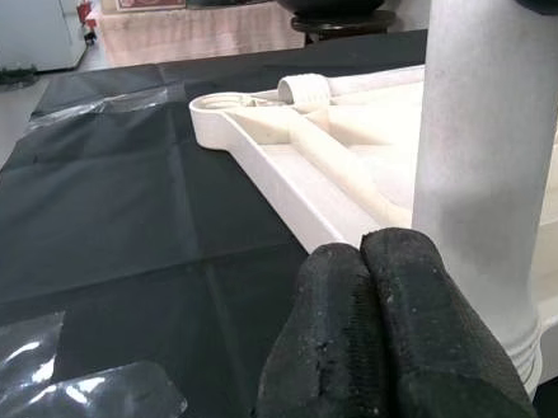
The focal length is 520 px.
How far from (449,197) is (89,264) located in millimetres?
230

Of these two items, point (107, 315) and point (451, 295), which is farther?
point (107, 315)

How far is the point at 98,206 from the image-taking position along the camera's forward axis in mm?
376

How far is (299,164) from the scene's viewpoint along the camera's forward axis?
0.372 metres

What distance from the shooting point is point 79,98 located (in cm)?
61.4

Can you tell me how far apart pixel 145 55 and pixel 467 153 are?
4.026 ft

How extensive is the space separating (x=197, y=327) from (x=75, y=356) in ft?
0.177

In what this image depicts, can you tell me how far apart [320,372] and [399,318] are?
0.013 m

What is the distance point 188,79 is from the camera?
2.166 feet

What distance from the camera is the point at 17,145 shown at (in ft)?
1.631

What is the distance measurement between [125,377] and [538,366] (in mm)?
166

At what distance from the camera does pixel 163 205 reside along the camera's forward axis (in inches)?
14.52

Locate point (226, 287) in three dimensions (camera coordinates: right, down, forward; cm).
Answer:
(-2.6, 4.1, 27.8)

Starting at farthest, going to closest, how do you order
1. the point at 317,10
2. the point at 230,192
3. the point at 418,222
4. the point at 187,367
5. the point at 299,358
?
the point at 317,10
the point at 230,192
the point at 187,367
the point at 418,222
the point at 299,358

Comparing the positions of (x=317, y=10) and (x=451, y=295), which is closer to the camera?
(x=451, y=295)

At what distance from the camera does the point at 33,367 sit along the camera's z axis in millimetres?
240

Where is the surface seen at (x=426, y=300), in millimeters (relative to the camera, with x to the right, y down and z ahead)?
(20, 12, 68)

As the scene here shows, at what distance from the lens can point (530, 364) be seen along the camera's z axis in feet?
0.576

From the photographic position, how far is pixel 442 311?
0.066 m

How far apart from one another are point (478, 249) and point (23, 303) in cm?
23.7

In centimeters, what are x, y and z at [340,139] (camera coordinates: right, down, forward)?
(4.9, -5.6, 41.3)

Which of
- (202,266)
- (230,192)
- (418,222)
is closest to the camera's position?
(418,222)

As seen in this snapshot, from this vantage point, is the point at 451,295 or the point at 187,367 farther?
the point at 187,367
